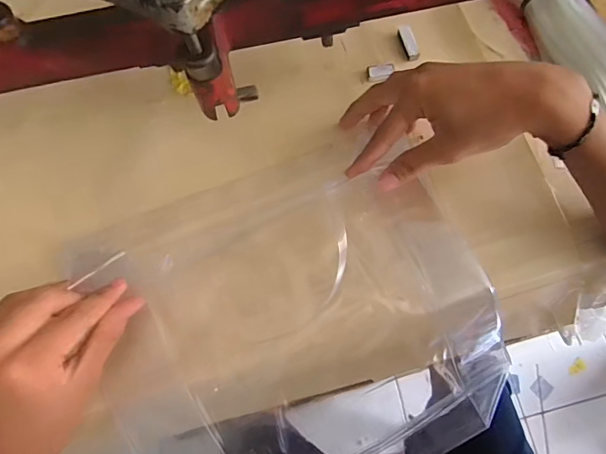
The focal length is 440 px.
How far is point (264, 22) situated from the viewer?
0.34 metres

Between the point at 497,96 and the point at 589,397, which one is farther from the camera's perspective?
the point at 589,397

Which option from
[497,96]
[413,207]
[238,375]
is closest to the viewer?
[497,96]

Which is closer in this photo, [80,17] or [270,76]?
[80,17]

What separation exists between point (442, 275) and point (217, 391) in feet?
0.59

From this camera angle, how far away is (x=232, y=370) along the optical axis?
0.31m

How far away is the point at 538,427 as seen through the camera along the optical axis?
106.3cm

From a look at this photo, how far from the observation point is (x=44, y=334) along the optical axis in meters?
0.28

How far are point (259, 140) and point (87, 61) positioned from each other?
0.438ft

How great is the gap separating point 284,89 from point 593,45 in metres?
0.29

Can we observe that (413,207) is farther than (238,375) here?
Yes

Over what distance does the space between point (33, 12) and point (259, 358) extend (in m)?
0.28

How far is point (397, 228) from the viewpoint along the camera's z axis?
13.31 inches

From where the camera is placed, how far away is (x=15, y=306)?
0.28 meters

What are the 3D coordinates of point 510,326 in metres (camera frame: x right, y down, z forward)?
(0.175, 0.084, 0.341)

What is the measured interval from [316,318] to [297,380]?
0.05 m

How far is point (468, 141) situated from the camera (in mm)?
282

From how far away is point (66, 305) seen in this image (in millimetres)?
297

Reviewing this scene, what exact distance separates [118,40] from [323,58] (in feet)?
0.56

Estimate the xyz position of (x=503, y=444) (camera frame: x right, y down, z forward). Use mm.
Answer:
(241, 260, 487)

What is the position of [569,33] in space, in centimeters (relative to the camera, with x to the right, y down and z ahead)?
(24.9, -18.1, 37.3)

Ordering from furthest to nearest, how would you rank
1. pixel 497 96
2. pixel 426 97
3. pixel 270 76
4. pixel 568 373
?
1. pixel 568 373
2. pixel 270 76
3. pixel 426 97
4. pixel 497 96

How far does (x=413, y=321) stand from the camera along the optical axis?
315mm
